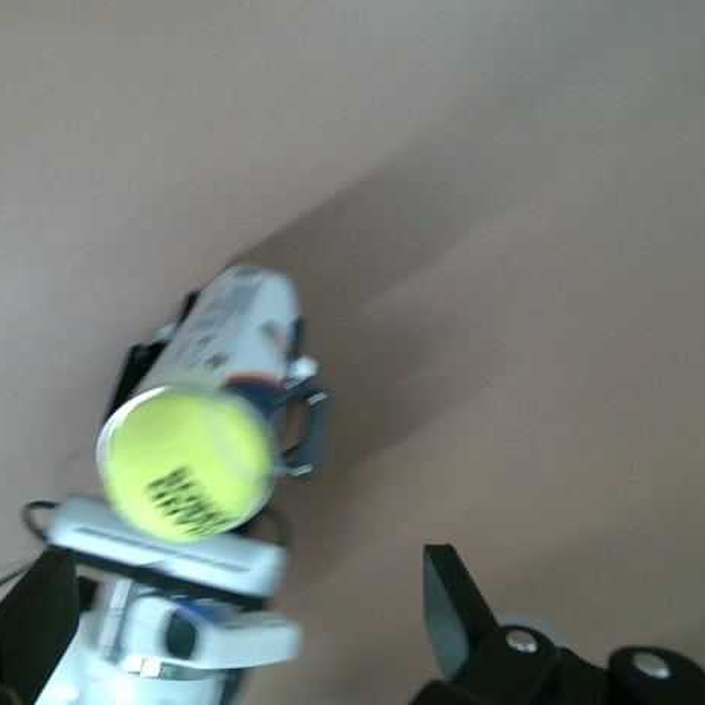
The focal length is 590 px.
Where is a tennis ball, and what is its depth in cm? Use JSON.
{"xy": [183, 454], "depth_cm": 25.0}
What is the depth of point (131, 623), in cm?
31.3
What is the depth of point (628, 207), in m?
0.412
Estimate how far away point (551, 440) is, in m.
0.490
